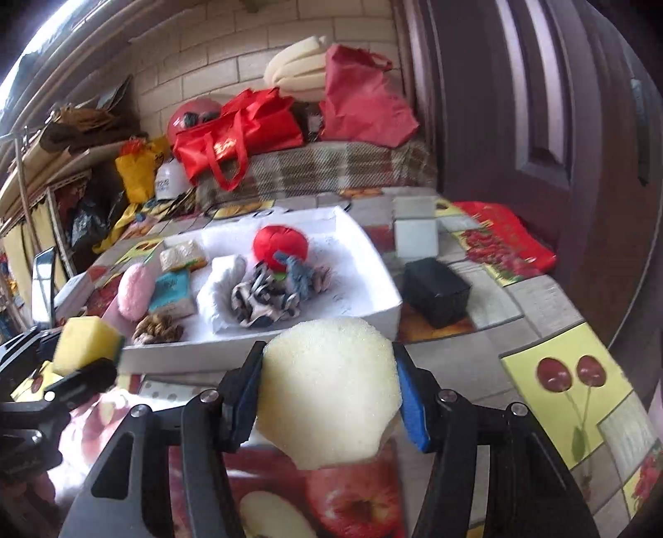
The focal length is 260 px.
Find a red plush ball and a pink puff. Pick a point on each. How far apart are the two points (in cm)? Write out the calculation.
Red plush ball: at (272, 240), depth ≈ 27.6 cm
Pink puff: at (136, 284), depth ≈ 21.9 cm
Offset in the image plane ≈ 15.3 cm
Depth offset = 27.6 − 21.9 = 5.7 cm
Distance = √(offset in the image plane² + depth offset²) = √(15.3² + 5.7²) = 16.3 cm
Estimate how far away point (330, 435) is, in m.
0.083
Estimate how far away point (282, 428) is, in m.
0.087
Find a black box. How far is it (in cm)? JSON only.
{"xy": [434, 290], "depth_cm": 20.4}
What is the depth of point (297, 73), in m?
0.585
